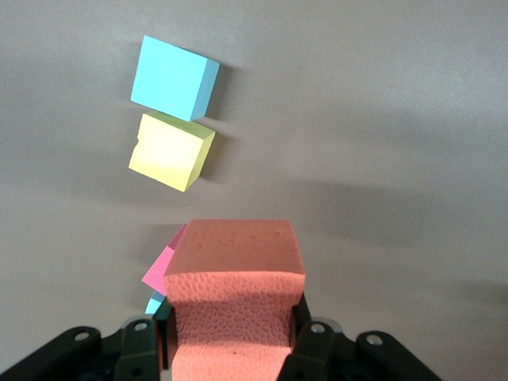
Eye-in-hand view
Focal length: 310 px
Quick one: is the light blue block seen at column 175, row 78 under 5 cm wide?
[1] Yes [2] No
[2]
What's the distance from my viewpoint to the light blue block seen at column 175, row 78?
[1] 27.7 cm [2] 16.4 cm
[1]
